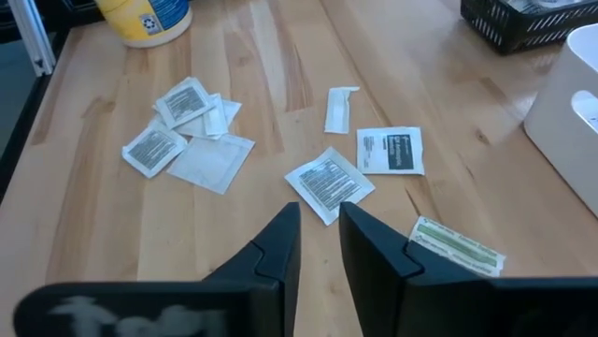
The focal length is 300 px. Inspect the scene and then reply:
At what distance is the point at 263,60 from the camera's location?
1.184ft

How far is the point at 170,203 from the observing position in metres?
0.264

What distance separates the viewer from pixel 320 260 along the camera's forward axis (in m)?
0.223

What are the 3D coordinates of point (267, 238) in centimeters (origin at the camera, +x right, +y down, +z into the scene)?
(-0.8, 1.8, 7.7)

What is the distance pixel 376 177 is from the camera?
10.08 inches

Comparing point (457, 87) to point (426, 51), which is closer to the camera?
point (457, 87)

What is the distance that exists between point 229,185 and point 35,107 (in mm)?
284

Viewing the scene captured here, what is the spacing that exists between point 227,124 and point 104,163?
0.127m

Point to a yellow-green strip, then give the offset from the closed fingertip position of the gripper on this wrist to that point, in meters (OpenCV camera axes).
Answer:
[458, 242], offset (0.105, 0.036, 0.108)

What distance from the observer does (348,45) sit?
0.358m

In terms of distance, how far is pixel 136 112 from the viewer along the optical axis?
334 millimetres

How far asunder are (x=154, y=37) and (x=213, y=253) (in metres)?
0.303

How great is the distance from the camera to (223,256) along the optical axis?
0.232m

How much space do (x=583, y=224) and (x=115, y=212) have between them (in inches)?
14.45

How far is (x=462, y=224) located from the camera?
0.225m

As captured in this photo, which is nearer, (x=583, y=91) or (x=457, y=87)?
(x=583, y=91)

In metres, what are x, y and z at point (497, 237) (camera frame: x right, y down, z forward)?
(0.144, 0.051, 0.217)

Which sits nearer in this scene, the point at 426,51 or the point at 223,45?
the point at 426,51
